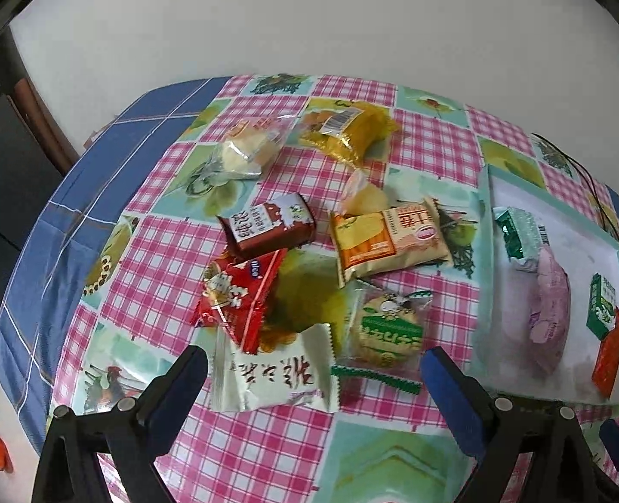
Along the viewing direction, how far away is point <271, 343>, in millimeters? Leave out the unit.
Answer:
167
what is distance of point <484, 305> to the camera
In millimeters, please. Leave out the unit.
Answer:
171
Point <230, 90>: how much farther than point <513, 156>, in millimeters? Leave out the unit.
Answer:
106
